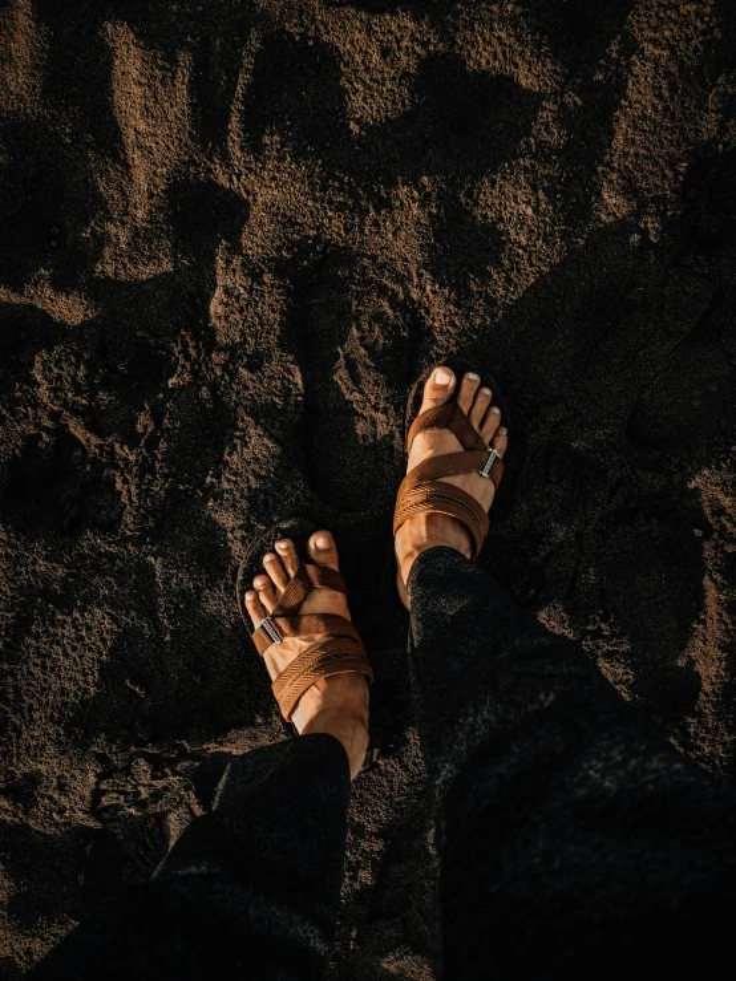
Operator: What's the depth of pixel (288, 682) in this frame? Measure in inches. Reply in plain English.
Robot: Along the camera's viewing axis, pixel (288, 682) is 31.3 in out.
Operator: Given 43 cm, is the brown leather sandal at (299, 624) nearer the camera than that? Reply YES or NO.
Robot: NO.
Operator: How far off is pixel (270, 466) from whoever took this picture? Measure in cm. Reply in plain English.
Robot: Measured from the camera, pixel (270, 466) is 80.8 cm away.
